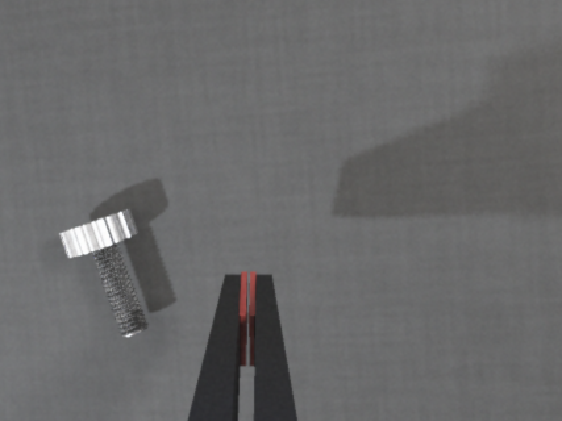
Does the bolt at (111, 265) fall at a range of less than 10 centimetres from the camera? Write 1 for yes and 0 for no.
0
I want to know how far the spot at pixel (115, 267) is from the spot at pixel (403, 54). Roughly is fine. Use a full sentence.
The segment joining the spot at pixel (115, 267) and the spot at pixel (403, 54) has a length of 11 centimetres.
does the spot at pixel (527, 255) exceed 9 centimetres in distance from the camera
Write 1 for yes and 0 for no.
1
